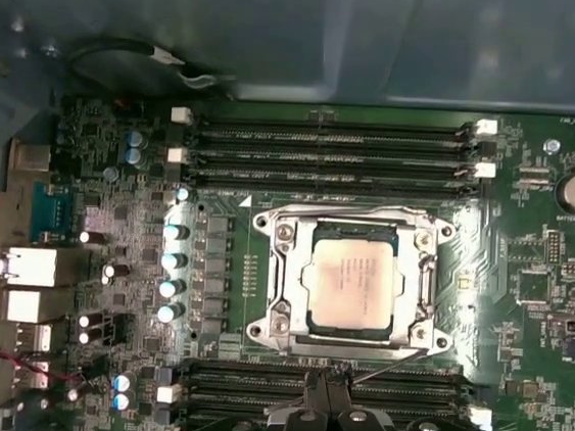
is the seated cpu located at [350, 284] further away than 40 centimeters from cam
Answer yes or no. no
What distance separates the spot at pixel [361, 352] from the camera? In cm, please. Somewhere near 20.1 centimeters.
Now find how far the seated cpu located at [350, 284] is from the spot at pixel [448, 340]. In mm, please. approx 58 millimeters
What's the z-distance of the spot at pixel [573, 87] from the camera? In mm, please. I'd say 177 millimeters.
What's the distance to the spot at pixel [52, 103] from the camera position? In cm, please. Estimated at 18.2 centimeters.
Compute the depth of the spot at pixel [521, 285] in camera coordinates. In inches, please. The spot at pixel [521, 285] sits about 7.9 inches away.
